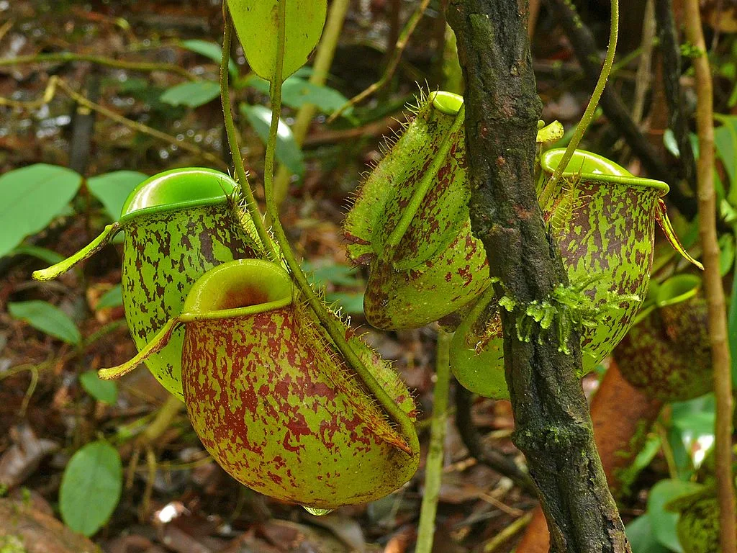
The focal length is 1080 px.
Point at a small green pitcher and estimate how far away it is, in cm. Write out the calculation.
Position in the image: (283, 392)
Edge pixels: (186, 299), (386, 494)
Size in the image = √((386 - 186)² + (494 - 299)²) = 279 px
Actual size ≈ 7.0 cm
Distance = focal length · actual size / size in the image = 1080 · 7.0 / 279 = 27.1 cm
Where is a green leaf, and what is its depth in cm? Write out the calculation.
Position in the image: (303, 93)
Edge pixels: (245, 81), (351, 108)
Size in the image = √((351 - 245)² + (108 - 81)²) = 109 px
Actual size ≈ 5.1 cm
Distance = focal length · actual size / size in the image = 1080 · 5.1 / 109 = 50.5 cm
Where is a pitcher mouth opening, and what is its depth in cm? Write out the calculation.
Position in the image: (597, 171)
Edge pixels: (542, 155), (668, 188)
Size in the image = √((668 - 542)² + (188 - 155)²) = 130 px
Actual size ≈ 3.5 cm
Distance = focal length · actual size / size in the image = 1080 · 3.5 / 130 = 29.1 cm
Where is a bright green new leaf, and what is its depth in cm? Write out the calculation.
Position in the image: (91, 487)
Edge pixels: (78, 531), (103, 441)
Size in the image = √((103 - 78)² + (531 - 441)²) = 93 px
Actual size ≈ 4.5 cm
Distance = focal length · actual size / size in the image = 1080 · 4.5 / 93 = 52.3 cm
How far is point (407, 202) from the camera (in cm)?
28.9
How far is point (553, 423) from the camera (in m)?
0.248
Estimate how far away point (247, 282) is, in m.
0.285
